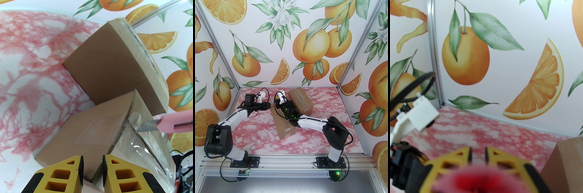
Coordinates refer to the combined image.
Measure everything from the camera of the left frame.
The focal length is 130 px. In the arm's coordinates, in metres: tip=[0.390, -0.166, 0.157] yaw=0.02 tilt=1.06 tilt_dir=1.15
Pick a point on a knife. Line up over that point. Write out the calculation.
Knife: pixel (182, 118)
Going straight down, the gripper lands at: (34, 150)
Offset right in the image ≈ 0.055 m
Offset up in the image ≈ 0.023 m
Image right, in the arm's axes = (cos(yaw), sin(yaw)) = (cos(0.02), sin(0.02)) = (1.000, 0.020)
Image up, in the arm's axes = (-sin(yaw), cos(yaw)) = (-0.020, 1.000)
Move = offset right × image right + offset up × image up = 0.055 × (1.000, 0.020) + 0.023 × (-0.020, 1.000) = (0.055, 0.024) m
Goal = tip + move = (0.390, -0.166) + (0.055, 0.024) = (0.445, -0.142) m
Distance to move = √(0.055² + 0.024²) = 0.060 m
Lined up before moving (within 0.02 m)? 0.060 ≥ 0.02, so no
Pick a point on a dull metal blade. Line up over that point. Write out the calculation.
Dull metal blade: pixel (146, 128)
Going straight down, the gripper lands at: (34, 150)
Offset right in the image ≈ 0.060 m
Offset up in the image ≈ 0.024 m
Image right, in the arm's axes = (cos(yaw), sin(yaw)) = (cos(0.02), sin(0.02)) = (1.000, 0.020)
Image up, in the arm's axes = (-sin(yaw), cos(yaw)) = (-0.020, 1.000)
Move = offset right × image right + offset up × image up = 0.060 × (1.000, 0.020) + 0.024 × (-0.020, 1.000) = (0.060, 0.025) m
Goal = tip + move = (0.390, -0.166) + (0.060, 0.025) = (0.450, -0.141) m
Distance to move = √(0.060² + 0.025²) = 0.065 m
Lined up before moving (within 0.02 m)? 0.065 ≥ 0.02, so no
